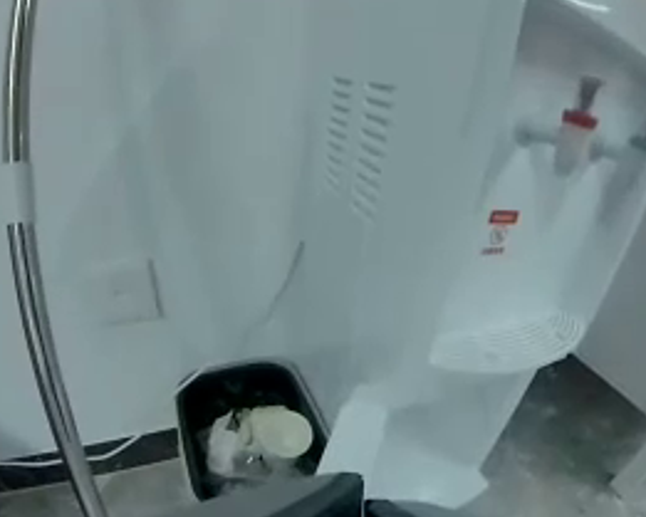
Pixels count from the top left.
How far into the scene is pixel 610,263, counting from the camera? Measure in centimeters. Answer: 37.0 centimeters.
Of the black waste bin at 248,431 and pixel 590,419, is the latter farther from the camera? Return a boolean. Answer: True
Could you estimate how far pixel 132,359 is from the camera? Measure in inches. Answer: 21.8 inches.
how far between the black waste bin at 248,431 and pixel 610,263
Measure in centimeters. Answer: 54.9 centimeters.
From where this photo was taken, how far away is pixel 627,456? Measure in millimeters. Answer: 687 millimeters.
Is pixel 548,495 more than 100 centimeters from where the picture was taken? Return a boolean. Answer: False
